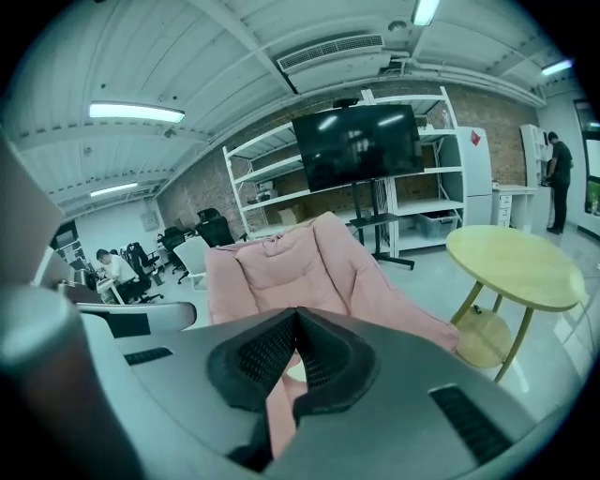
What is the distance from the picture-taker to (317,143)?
45.84 inches

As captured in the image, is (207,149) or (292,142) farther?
(207,149)

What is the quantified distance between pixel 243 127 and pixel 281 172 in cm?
129.4

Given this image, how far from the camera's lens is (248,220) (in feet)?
9.227

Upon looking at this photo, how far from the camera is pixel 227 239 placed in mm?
1863

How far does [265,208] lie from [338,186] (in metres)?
1.682

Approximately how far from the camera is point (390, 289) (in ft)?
1.440

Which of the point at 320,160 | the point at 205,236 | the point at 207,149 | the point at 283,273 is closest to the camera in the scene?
the point at 283,273

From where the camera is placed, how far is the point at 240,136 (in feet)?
7.692

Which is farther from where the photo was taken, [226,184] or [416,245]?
[226,184]

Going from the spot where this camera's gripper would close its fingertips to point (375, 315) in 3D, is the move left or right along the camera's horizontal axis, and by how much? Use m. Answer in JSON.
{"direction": "right", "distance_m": 0.277}

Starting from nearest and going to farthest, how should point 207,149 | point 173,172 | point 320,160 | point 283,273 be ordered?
1. point 283,273
2. point 320,160
3. point 207,149
4. point 173,172

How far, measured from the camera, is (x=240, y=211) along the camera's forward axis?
6.802 feet

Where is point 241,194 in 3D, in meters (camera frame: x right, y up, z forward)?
(-1.160, 0.871, 2.721)

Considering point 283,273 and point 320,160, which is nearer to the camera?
point 283,273

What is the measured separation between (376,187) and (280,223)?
1590mm

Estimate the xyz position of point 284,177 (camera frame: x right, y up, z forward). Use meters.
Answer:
(-0.239, 1.040, 2.364)

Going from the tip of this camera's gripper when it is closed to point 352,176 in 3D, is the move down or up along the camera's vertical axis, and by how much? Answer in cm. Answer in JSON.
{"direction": "up", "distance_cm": 62.8}

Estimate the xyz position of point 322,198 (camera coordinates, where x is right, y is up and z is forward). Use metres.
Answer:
(0.403, 0.633, 2.242)

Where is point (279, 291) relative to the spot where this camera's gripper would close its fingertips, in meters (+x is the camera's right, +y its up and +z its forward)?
(-0.072, -0.180, 0.479)

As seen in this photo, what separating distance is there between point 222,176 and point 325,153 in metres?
2.537

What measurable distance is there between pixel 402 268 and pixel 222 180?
3.572 meters

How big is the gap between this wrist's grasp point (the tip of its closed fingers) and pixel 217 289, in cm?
46.9

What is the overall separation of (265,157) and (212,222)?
1505 mm

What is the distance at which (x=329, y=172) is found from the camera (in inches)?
49.19

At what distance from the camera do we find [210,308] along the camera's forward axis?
0.408 m

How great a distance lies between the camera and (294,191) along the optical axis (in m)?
2.381
